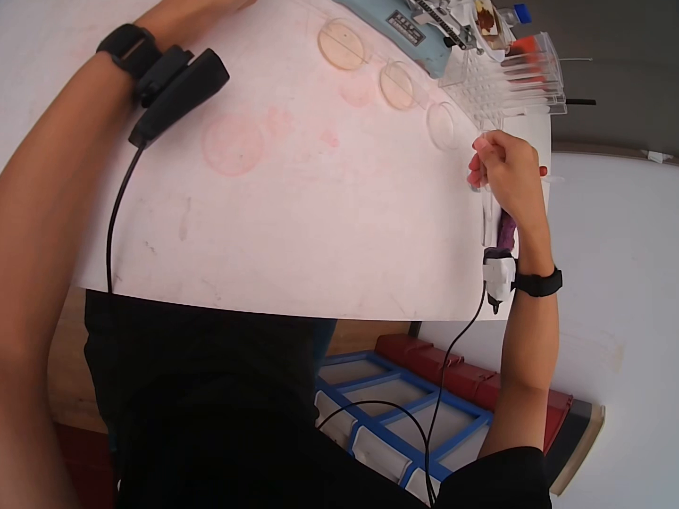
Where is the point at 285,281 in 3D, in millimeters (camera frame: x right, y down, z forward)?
(-47, 23, 249)

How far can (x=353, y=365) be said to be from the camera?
1.246m

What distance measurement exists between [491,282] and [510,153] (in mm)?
156

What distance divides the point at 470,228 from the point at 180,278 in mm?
417

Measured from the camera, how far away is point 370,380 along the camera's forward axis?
3.744 ft

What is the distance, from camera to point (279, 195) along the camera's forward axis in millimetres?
232

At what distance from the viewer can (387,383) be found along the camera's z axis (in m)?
1.139

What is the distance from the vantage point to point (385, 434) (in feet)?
2.482

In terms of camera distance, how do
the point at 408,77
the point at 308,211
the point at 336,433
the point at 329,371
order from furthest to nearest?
the point at 329,371 → the point at 336,433 → the point at 408,77 → the point at 308,211

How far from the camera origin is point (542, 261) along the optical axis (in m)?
0.266

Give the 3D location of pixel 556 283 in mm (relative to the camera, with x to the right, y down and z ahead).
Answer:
(257, 34, 271)

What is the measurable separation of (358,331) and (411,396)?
46.8 centimetres

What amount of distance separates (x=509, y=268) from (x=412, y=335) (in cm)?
148.8

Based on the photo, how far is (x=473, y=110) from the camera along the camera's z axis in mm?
388

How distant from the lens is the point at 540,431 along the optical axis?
0.748 ft

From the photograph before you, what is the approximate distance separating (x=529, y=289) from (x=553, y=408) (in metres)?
0.886

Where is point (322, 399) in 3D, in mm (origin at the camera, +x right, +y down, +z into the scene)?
(-62, 524, 957)

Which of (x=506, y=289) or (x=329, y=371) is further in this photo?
(x=329, y=371)

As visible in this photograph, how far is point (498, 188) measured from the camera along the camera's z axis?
10.70 inches

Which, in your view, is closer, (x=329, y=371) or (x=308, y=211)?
(x=308, y=211)

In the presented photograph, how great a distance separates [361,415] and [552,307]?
75.6cm

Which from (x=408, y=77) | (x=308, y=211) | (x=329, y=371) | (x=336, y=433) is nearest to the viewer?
(x=308, y=211)

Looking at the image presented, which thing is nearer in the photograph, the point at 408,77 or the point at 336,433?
the point at 408,77
